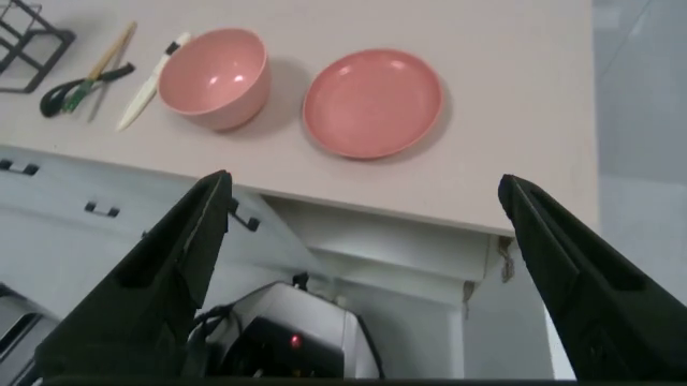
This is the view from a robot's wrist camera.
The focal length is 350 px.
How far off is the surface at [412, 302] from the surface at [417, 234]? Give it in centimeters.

Around 39.0 cm.

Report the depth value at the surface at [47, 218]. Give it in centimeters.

Around 153.0 cm.

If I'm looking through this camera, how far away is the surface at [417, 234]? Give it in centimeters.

Around 73.7 cm.

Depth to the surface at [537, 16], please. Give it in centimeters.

Around 46.8 cm.

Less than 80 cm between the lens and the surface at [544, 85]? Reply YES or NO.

YES.

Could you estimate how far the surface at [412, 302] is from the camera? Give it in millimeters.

Around 1040 mm.

